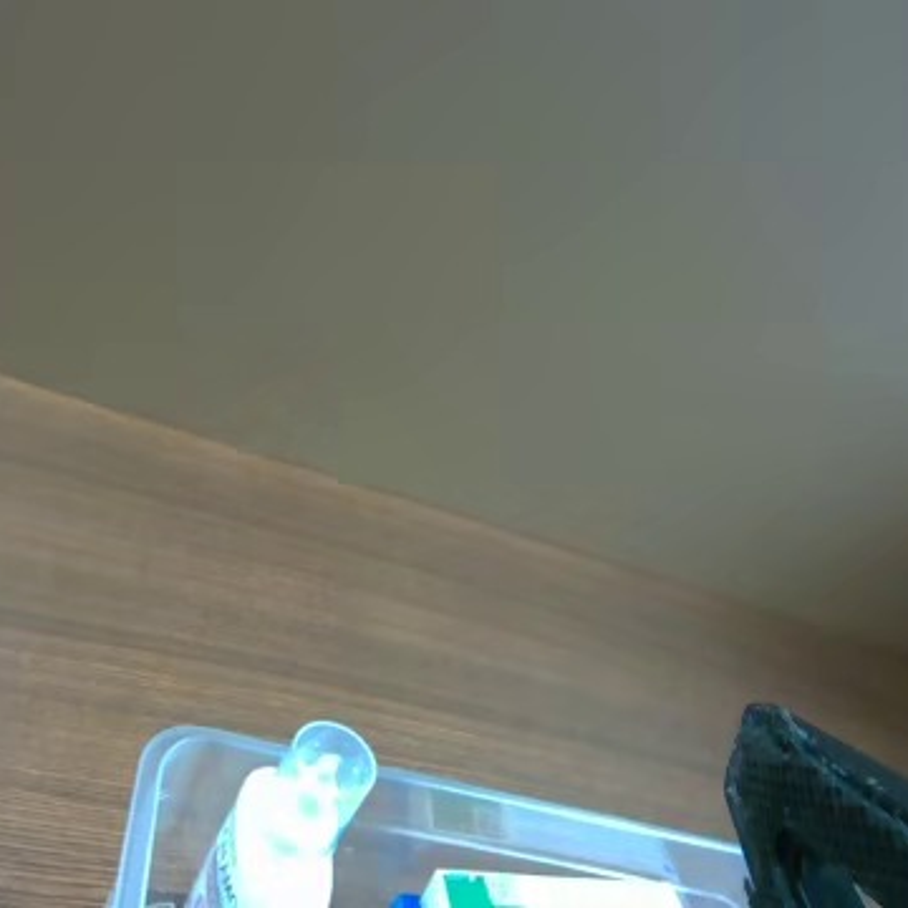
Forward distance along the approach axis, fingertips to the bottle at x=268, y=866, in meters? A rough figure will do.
0.11 meters
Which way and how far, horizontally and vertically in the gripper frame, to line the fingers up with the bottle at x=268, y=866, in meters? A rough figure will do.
Left 0.02 meters; down 0.17 meters
